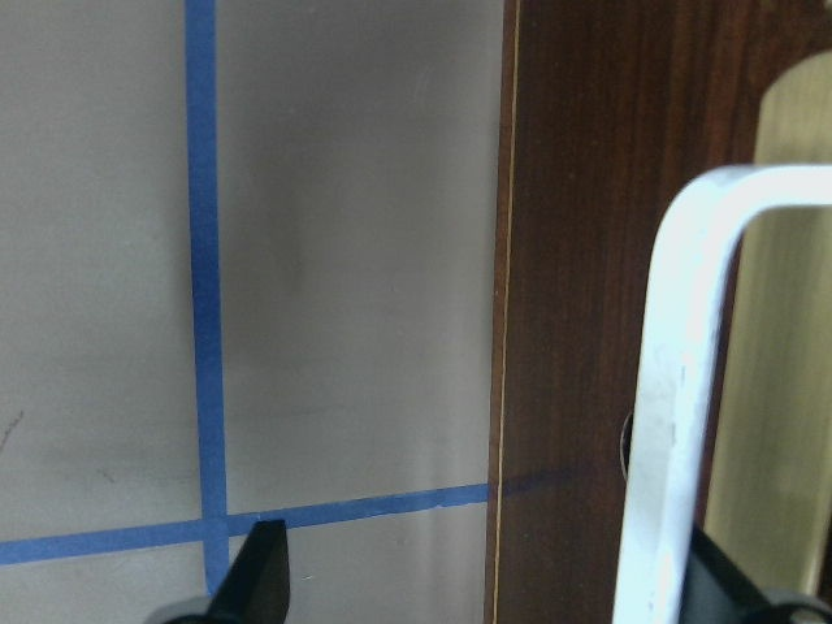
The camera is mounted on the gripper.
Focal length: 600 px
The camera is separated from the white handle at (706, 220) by 11.0 cm.
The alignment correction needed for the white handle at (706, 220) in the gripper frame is 4.0 cm right and 8.0 cm up.
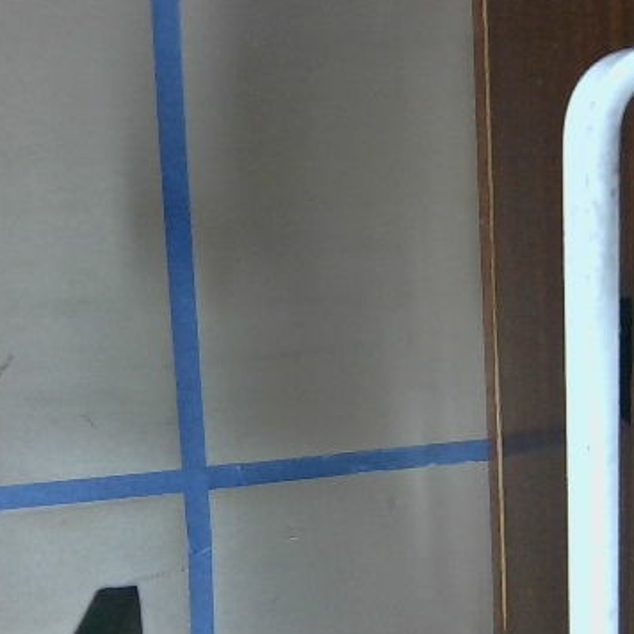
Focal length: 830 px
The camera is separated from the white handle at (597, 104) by 17.7 cm.
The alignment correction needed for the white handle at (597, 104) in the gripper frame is 4.6 cm right and 9.8 cm up.
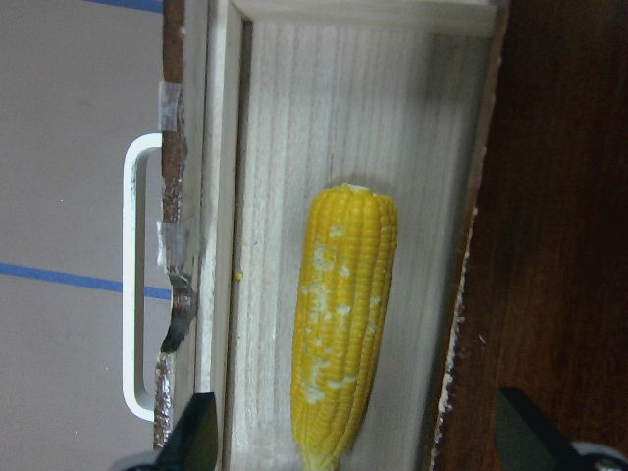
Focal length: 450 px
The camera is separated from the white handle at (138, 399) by 26.9 cm.
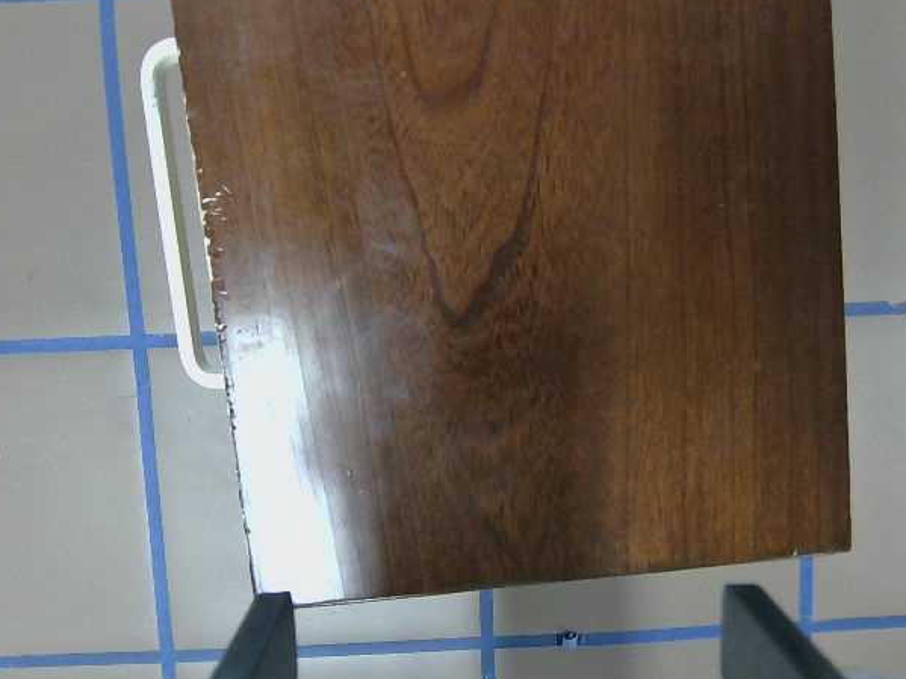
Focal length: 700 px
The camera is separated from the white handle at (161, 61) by 33.2 cm.
